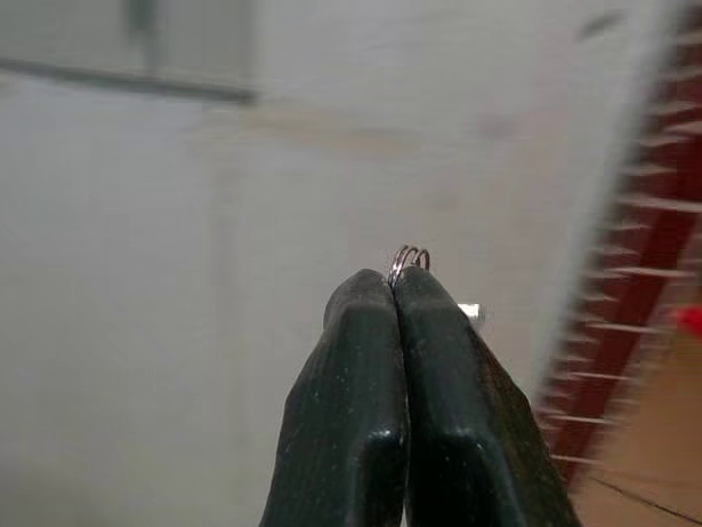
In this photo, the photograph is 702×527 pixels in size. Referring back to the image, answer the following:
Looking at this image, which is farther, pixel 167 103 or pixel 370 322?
pixel 167 103

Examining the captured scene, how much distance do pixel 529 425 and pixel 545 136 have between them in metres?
0.31

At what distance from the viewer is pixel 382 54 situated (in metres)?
0.32

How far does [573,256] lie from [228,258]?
0.29m

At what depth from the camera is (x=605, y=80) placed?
0.31 metres

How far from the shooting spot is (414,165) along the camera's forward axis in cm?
35.7

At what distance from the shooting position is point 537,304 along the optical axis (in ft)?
1.29

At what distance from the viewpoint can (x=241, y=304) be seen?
44.3 cm

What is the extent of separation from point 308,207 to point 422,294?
312mm

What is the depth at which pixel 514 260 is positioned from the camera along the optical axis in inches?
14.91

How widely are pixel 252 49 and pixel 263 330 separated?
25.0cm

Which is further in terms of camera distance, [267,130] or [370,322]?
[267,130]

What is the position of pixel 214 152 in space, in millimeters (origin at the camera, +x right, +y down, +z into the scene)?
(-111, -90, 377)

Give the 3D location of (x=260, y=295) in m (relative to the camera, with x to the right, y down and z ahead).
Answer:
(-0.084, 0.030, 0.434)

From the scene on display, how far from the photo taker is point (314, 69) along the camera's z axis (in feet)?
1.10

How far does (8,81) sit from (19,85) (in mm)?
10

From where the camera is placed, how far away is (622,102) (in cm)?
31.4

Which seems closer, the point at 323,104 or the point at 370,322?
the point at 370,322

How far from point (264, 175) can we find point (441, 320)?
1.073ft

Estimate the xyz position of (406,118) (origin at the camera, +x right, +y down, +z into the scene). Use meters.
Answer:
(0.041, -0.107, 0.342)

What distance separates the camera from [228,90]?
350 millimetres
